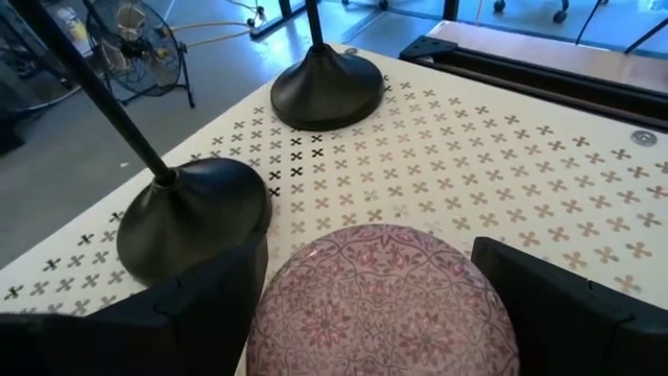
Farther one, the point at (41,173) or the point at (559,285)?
the point at (41,173)
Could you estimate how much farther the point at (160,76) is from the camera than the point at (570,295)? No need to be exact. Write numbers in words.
seven feet
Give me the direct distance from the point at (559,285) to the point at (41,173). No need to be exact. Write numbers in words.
eight feet
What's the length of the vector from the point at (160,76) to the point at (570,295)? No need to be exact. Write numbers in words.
eight feet
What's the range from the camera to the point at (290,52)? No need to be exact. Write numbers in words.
eight feet
